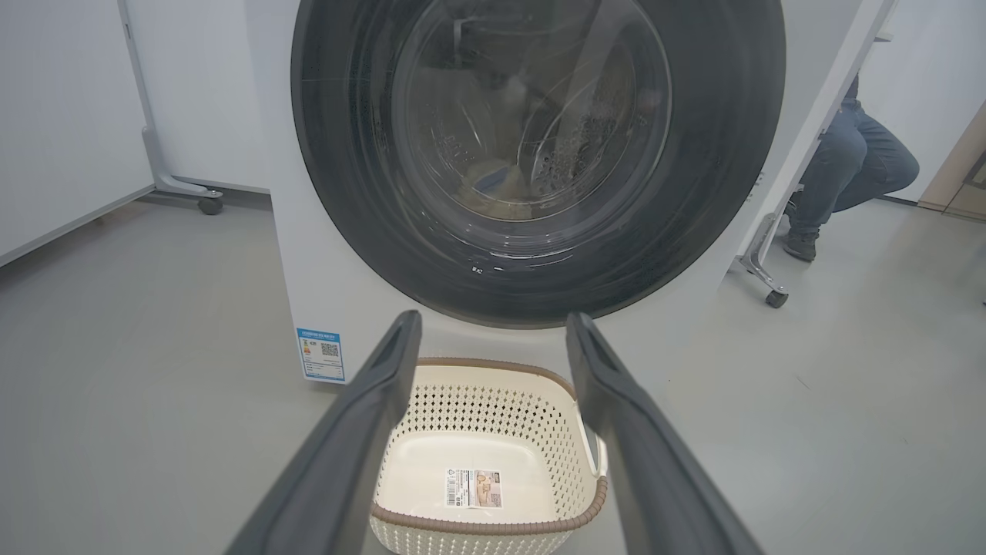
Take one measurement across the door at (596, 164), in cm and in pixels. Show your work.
Real size ~ 47.4 cm
Edge pixels: (305, 164), (762, 164)
Size in the image = 762 - 305 = 457 px
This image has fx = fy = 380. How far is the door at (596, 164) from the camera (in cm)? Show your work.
Distance = focal length * real size / size in the image = 380 * 47.4 / 457 = 39.4 cm
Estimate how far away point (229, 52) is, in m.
0.900
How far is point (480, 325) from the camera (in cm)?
53.8
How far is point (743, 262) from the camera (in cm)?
124.9
